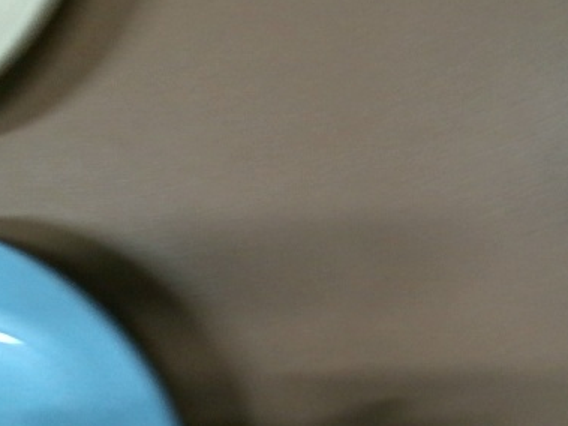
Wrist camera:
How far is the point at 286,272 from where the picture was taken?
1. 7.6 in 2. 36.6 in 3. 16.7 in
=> 1
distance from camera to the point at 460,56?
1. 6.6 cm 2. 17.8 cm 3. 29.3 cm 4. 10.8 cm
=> 2
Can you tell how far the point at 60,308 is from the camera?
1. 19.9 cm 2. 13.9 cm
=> 1
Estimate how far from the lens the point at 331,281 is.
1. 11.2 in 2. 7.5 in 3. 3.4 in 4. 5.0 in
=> 2
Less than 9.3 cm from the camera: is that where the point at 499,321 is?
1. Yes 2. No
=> 2
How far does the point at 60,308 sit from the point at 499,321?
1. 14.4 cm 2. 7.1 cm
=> 1
